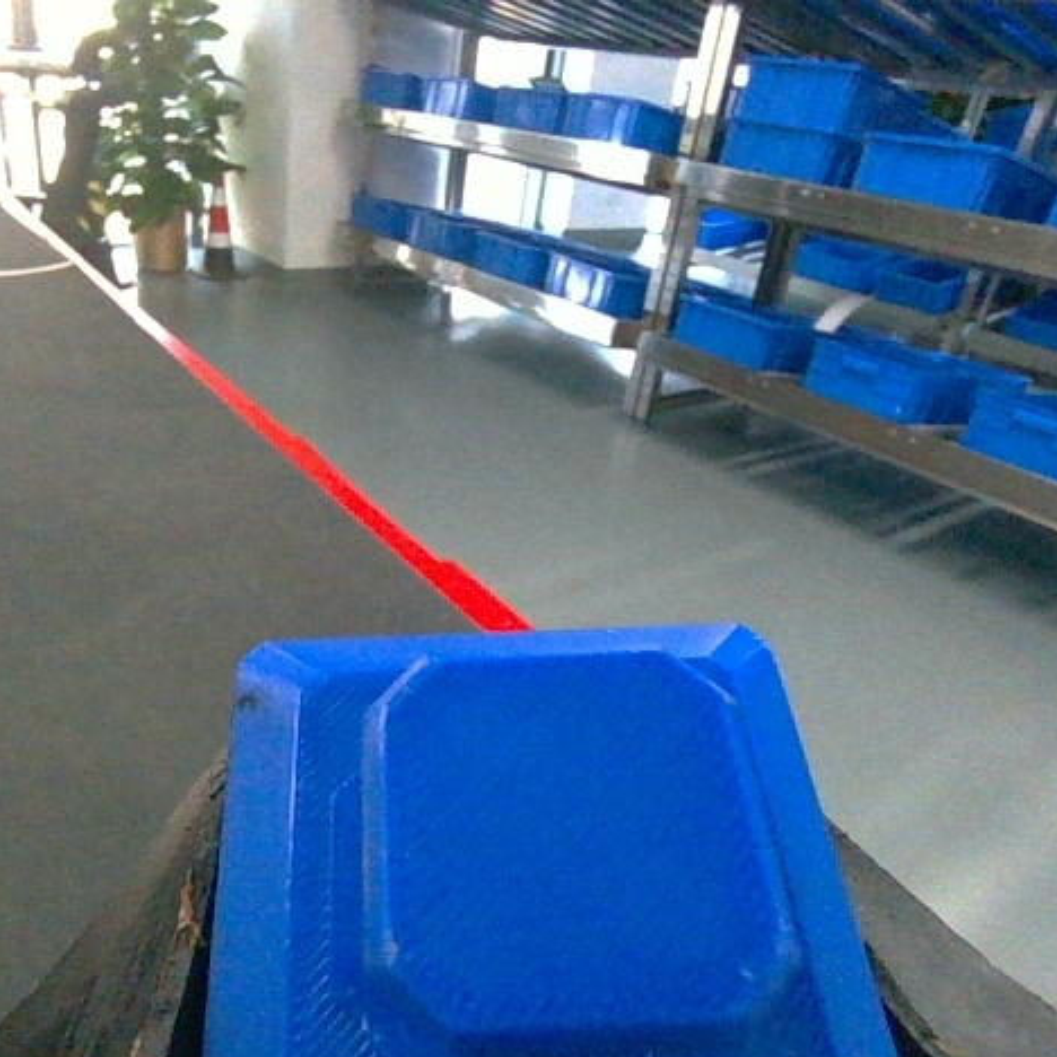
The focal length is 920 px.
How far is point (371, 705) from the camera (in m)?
0.069
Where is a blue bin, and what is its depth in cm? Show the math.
Pixel: (448, 800)
Opposite edges: (220, 854), (834, 854)
Apparent size = 834 - 220 = 614 px
Actual size ≈ 4.5 cm
Distance = focal length · actual size / apparent size = 920 · 4.5 / 614 = 6.7 cm
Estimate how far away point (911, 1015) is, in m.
0.062
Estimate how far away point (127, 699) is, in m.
0.540
